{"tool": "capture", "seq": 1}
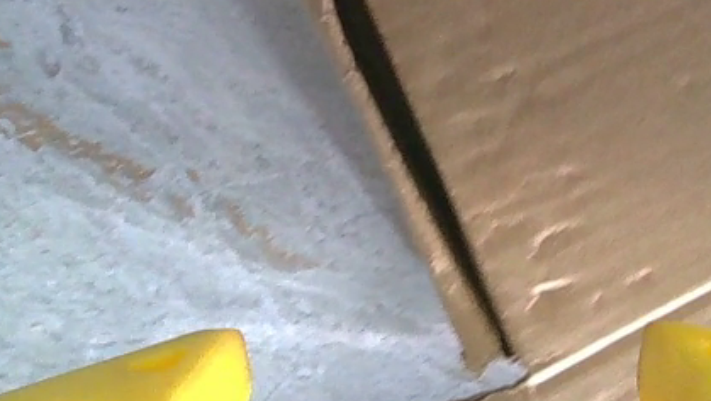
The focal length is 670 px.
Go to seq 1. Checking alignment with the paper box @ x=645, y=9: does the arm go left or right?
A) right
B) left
A
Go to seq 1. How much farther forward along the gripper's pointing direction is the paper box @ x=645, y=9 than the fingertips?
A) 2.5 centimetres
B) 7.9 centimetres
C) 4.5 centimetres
B
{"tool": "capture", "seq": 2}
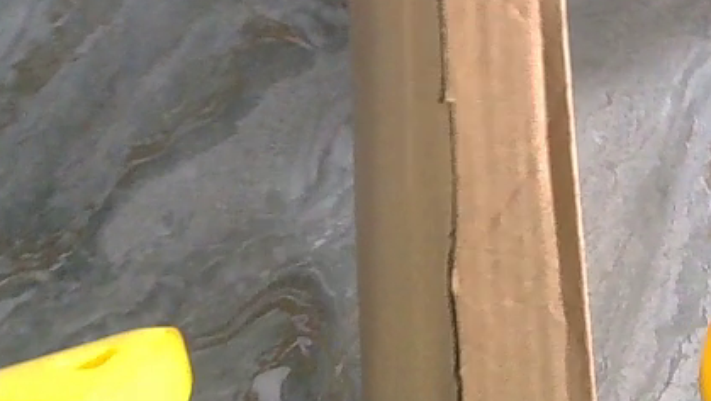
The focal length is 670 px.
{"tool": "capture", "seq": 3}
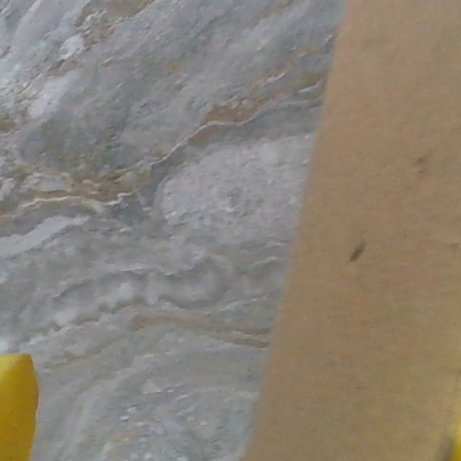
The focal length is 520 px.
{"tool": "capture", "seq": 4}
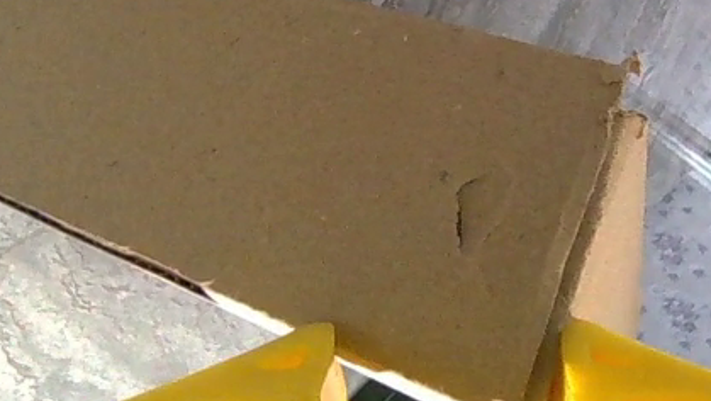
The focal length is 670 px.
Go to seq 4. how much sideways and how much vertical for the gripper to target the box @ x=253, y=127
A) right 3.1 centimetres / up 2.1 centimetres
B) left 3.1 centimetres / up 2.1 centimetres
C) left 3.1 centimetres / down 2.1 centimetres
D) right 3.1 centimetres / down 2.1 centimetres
B
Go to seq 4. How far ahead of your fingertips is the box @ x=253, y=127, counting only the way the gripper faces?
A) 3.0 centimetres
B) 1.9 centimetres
A
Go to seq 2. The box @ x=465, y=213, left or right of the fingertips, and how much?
Right 0.7 centimetres
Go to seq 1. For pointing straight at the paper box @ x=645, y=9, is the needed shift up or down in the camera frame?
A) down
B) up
B
